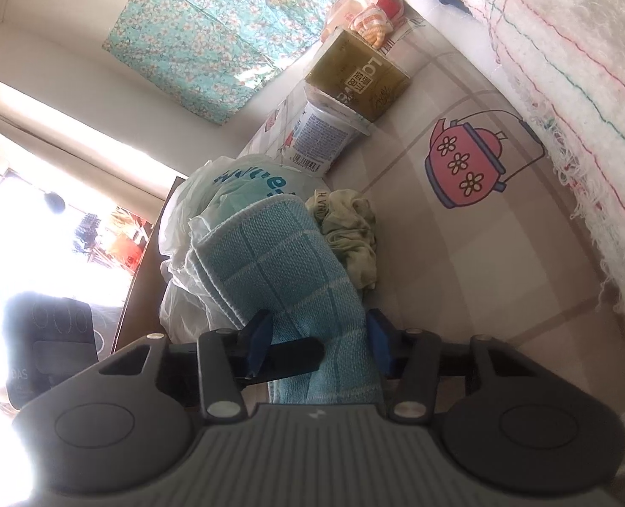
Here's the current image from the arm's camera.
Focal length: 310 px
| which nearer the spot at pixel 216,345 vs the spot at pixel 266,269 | the spot at pixel 216,345 |
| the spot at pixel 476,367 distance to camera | 0.07 m |
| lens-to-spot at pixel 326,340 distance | 0.13 m |
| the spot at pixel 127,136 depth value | 1.68 m |
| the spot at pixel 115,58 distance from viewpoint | 1.72 m |
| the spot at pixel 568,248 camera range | 0.09 m |
